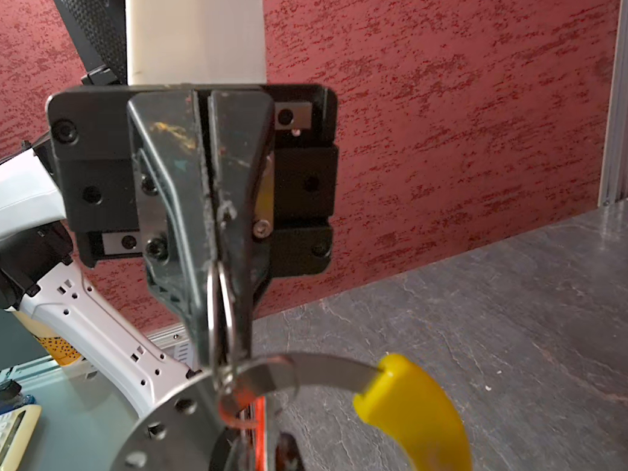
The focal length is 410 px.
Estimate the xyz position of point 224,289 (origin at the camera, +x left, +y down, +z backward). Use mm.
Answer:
(18, 10, -80)

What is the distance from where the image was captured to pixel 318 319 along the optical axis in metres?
0.718

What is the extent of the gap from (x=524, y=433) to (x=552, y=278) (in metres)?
0.265

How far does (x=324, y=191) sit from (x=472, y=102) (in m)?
0.626

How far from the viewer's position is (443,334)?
0.641m

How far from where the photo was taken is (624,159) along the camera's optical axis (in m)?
0.789

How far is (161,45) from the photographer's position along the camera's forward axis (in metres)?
0.133

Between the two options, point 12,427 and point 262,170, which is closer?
point 262,170

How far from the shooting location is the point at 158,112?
113mm

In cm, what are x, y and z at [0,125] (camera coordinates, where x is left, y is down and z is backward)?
(48.3, -15.9, -56.0)

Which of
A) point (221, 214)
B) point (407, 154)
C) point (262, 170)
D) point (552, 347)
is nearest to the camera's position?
point (221, 214)

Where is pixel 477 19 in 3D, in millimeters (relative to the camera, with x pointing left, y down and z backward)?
(-238, -303, -647)

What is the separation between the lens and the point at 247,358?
3.18 inches

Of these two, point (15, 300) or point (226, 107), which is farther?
point (15, 300)

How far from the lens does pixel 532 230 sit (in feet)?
2.583

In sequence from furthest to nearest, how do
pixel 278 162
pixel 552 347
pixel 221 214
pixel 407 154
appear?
pixel 407 154
pixel 552 347
pixel 278 162
pixel 221 214

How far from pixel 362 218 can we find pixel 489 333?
0.875 ft

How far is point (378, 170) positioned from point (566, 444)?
0.430 meters

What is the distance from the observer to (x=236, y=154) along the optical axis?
10.7cm

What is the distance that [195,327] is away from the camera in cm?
7.9

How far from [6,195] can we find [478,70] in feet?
2.195

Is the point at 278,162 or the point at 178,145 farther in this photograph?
the point at 278,162

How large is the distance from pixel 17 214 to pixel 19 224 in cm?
1.2
